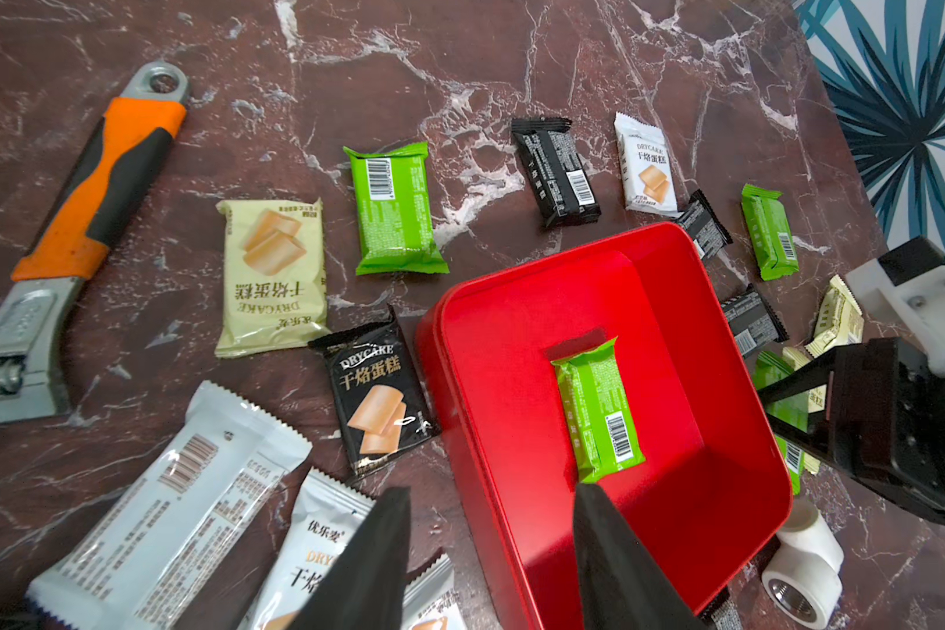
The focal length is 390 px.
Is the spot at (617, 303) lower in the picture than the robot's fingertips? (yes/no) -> no
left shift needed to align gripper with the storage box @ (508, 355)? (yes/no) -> no
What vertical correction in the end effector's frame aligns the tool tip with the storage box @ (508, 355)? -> down 67 mm
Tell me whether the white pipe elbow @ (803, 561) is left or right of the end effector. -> right
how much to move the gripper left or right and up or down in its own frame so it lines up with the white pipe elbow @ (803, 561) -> right 218 mm; down 198 mm
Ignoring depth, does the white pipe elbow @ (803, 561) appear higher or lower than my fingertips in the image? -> lower
